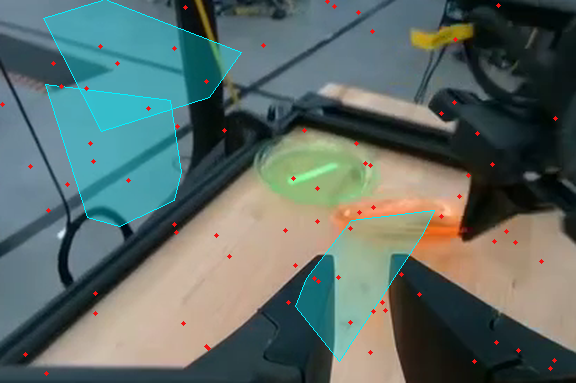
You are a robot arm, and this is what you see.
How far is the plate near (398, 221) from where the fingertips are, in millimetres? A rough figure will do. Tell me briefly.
My estimate: 407 millimeters.
